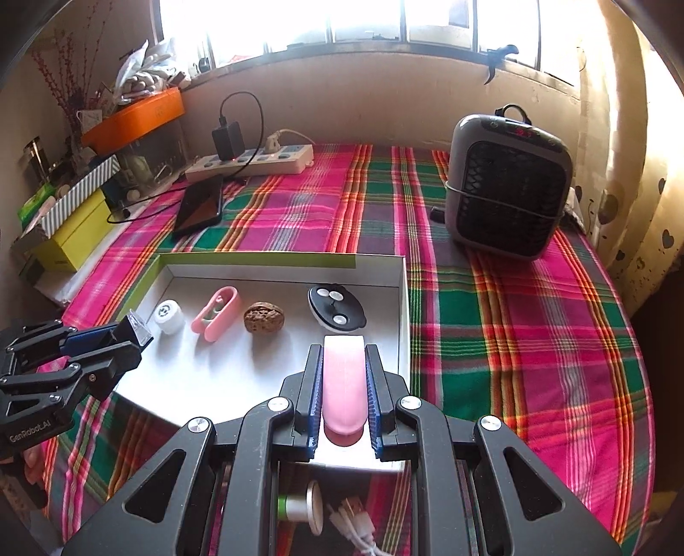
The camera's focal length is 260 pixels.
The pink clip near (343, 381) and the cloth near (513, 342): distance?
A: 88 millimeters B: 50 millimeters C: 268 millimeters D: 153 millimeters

D

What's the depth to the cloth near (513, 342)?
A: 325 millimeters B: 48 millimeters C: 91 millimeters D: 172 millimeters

D

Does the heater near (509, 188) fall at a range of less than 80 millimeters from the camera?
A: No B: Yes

A

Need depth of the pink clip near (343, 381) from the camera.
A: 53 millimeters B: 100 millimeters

B

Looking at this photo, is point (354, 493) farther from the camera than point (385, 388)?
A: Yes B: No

A

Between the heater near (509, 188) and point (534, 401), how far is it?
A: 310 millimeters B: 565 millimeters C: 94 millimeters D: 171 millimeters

D

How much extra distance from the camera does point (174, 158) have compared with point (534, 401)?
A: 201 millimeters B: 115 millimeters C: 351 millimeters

C

